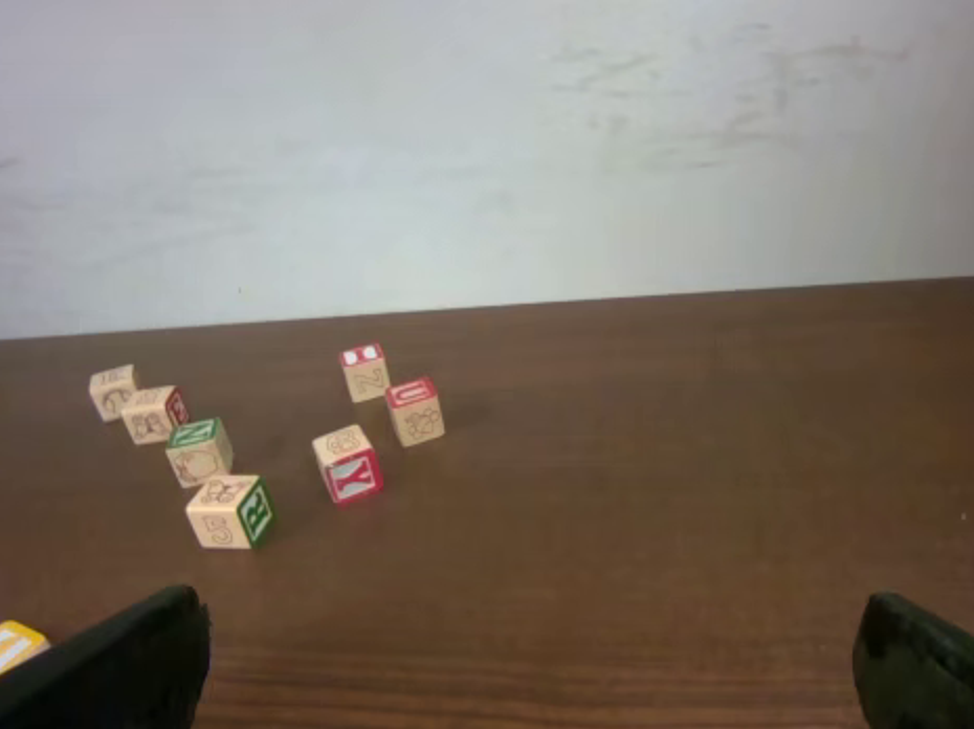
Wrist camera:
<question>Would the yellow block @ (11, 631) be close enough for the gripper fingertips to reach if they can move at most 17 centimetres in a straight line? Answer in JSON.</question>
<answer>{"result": false}</answer>
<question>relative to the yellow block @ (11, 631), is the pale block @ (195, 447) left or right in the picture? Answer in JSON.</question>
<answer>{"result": "right"}</answer>
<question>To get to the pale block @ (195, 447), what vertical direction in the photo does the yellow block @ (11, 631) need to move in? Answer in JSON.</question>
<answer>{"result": "up"}</answer>
